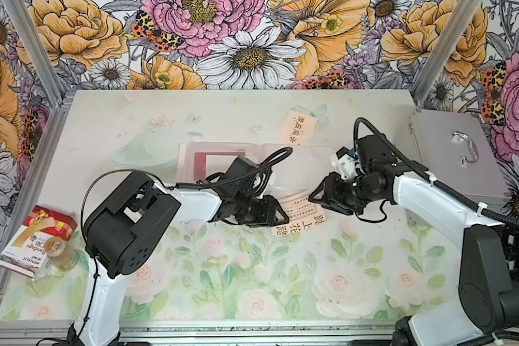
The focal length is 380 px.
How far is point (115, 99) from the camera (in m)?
1.25
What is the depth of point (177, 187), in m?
0.62
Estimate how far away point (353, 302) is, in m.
0.84
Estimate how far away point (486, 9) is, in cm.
96.7
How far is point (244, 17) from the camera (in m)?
1.06
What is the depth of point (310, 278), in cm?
86.3
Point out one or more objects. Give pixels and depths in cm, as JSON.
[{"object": "red and white box", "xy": [25, 253], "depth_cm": 85.5}, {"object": "small pink card", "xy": [297, 128], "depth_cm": 115.5}, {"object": "small plastic bottle", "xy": [58, 255], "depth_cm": 80.8}]
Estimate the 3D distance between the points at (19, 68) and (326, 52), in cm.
89.4
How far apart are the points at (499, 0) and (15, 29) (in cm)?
124.5
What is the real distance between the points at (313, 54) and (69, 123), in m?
0.78
